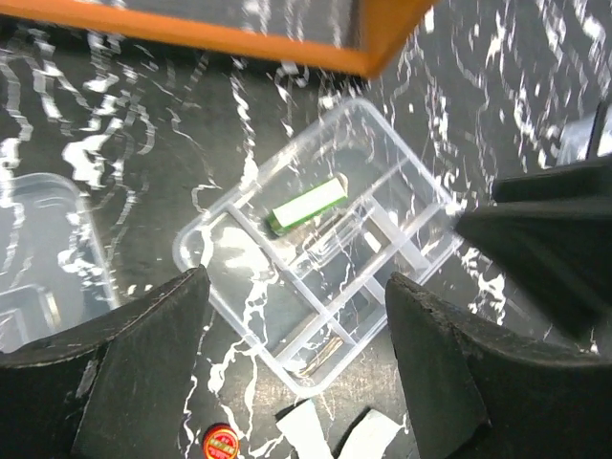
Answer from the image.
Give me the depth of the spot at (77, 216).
about 276 mm
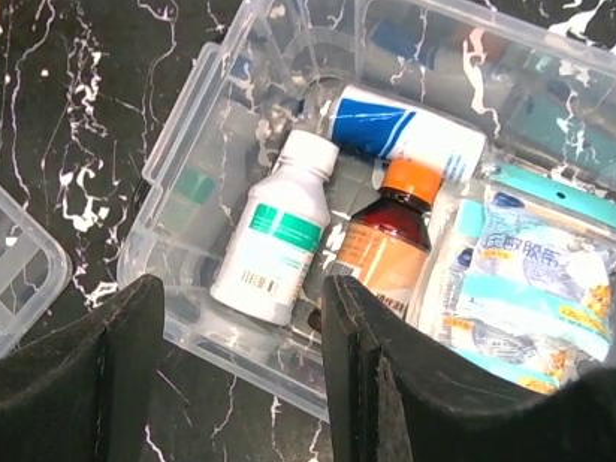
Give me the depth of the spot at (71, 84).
about 368 mm
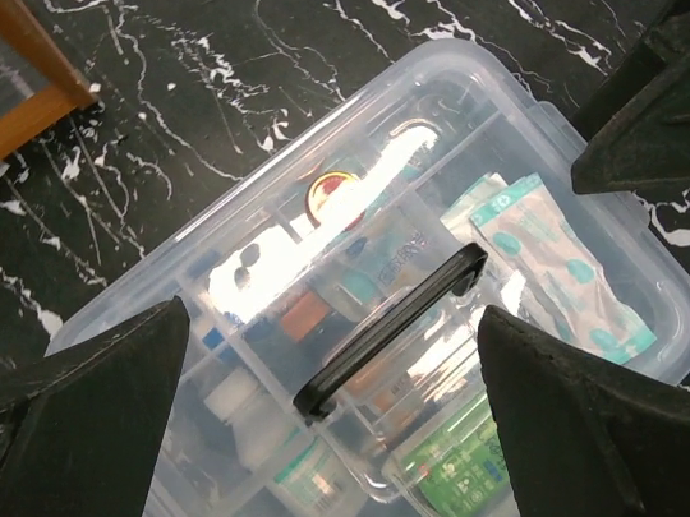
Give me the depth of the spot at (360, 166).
about 197 mm
